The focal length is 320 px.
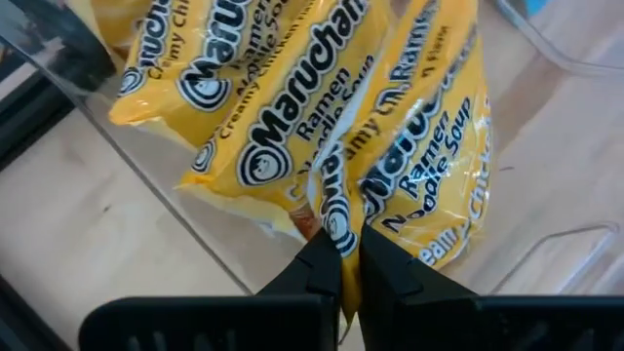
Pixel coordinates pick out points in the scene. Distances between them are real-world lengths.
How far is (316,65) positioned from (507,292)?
0.192m

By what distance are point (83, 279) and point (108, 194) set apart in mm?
55

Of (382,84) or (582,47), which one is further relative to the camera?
(582,47)

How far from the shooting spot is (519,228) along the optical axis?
21.3 centimetres

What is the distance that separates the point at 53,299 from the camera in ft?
0.637

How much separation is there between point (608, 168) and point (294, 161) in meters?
0.233

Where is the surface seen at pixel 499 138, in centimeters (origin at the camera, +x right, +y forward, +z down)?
(13.0, 22.1, -2.8)

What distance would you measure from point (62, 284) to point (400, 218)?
0.211 metres

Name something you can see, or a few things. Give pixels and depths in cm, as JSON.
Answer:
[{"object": "yellow packet", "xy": [409, 146], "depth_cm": 11.3}]

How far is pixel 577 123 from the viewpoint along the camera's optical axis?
225mm

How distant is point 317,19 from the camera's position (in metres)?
0.133

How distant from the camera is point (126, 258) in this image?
0.199 meters

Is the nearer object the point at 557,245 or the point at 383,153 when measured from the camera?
the point at 383,153

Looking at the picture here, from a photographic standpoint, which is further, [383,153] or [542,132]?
[542,132]

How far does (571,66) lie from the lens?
0.755ft

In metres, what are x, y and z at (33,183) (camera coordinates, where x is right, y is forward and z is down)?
(-0.183, 0.203, 0.003)

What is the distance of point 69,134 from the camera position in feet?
0.683

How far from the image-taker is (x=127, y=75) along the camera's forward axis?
0.405ft
